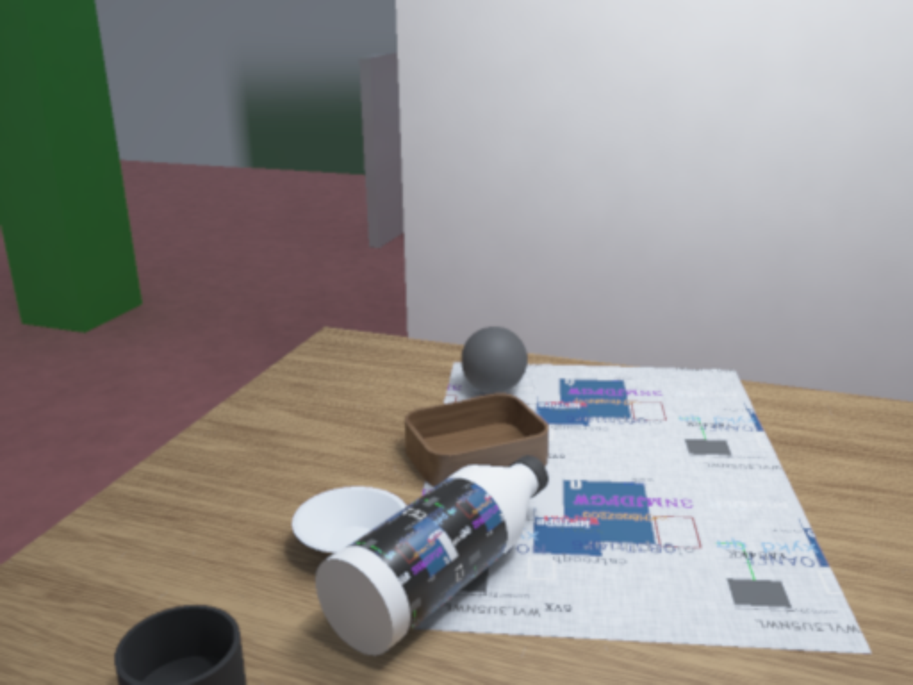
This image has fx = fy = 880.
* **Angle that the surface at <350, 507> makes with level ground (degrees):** 42
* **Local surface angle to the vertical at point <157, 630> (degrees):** 0
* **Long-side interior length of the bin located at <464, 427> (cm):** 10.3
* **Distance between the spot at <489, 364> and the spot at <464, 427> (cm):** 7.3
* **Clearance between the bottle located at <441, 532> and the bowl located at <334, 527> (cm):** 0.6
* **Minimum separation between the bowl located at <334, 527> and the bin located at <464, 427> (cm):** 5.5
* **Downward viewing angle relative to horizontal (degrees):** 22
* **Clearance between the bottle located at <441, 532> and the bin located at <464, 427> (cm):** 3.7
